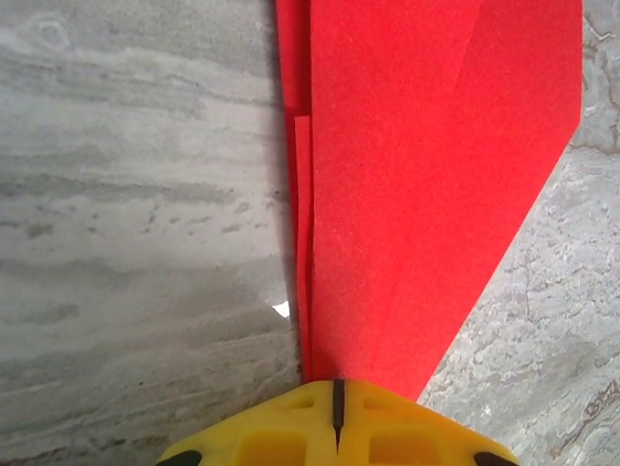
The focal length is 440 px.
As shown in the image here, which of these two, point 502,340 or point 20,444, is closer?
point 20,444

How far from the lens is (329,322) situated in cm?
8.8

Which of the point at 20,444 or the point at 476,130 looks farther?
the point at 476,130

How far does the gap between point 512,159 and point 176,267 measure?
0.291 feet

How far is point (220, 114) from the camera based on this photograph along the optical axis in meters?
0.072

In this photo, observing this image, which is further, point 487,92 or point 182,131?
point 487,92

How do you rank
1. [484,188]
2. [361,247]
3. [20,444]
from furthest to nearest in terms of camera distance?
[484,188], [361,247], [20,444]

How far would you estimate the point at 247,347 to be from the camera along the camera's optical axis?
81mm

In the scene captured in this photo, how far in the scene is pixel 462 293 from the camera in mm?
111

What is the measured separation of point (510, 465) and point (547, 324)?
0.320 ft

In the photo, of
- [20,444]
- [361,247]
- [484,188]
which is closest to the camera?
[20,444]

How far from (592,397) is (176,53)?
19.6 centimetres

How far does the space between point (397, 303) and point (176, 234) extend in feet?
0.174

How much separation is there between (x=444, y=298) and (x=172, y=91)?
0.256 ft

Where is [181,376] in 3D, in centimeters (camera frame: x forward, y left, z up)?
(7.5, 2.2, -2.5)

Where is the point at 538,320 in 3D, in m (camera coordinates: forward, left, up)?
(0.137, -0.075, -0.029)

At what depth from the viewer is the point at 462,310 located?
11.2cm

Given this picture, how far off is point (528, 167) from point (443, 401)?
6.8 centimetres

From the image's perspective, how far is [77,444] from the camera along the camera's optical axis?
0.222 ft

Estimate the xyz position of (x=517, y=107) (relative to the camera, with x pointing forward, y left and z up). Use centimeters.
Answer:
(10.9, -5.3, 3.2)

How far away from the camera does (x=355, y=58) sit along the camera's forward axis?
80 mm

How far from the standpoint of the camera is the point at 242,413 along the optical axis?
75 millimetres

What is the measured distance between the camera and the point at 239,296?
0.079 m
